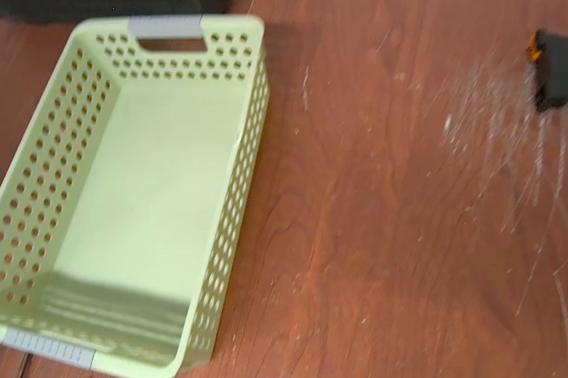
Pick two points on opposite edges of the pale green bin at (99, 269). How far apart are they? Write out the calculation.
True span ≈ 29.9 cm
Opposite edges: (72, 362), (161, 17)
Span in the image = √((161 − 72)² + (362 − 17)²) = 356 px
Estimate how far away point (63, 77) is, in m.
0.374
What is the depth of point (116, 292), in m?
0.358
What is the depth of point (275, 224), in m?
0.346
